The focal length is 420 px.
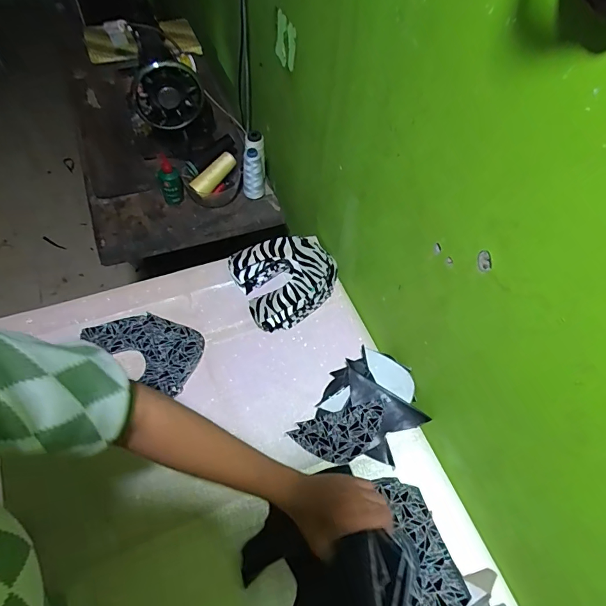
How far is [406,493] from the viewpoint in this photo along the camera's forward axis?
604 mm

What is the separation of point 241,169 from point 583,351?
777 mm

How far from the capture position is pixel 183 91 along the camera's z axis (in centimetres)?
86.9

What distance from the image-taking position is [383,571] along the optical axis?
1.419 feet

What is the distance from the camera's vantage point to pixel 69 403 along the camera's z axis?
0.985 feet

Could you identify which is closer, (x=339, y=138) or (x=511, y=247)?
(x=511, y=247)

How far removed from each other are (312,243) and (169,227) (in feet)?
1.092

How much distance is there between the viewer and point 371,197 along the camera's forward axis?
0.620 m

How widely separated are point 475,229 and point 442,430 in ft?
1.079

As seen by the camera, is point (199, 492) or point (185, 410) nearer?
point (185, 410)

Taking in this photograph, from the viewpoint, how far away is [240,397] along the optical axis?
702mm

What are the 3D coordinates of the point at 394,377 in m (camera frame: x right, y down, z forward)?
(0.146, 0.119, 0.667)

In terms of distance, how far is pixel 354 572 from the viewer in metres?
0.528

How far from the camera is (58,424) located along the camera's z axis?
0.296m

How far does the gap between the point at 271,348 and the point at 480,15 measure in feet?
1.833

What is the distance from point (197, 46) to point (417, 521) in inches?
56.90

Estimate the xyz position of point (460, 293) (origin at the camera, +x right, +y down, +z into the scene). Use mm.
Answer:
(185, -11, 490)

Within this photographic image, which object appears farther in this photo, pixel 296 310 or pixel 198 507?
pixel 296 310

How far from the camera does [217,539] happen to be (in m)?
0.577

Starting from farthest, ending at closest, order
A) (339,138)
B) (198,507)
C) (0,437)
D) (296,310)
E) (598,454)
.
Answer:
1. (296,310)
2. (339,138)
3. (198,507)
4. (598,454)
5. (0,437)

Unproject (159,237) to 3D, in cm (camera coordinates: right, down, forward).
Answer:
(-30.8, -14.1, 89.8)

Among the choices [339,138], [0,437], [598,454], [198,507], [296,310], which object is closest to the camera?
[0,437]

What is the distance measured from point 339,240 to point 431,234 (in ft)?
1.090
